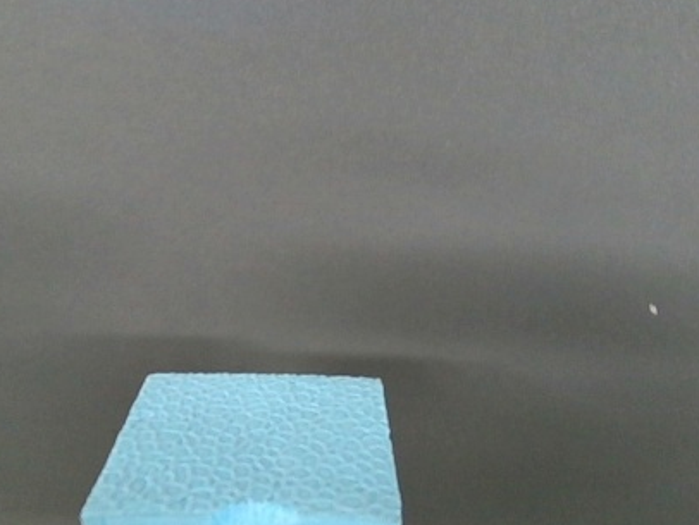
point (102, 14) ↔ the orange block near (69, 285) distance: No orange block visible
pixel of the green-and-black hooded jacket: Not in this picture
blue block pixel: (247, 482)
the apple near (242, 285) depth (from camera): Can't see any apple
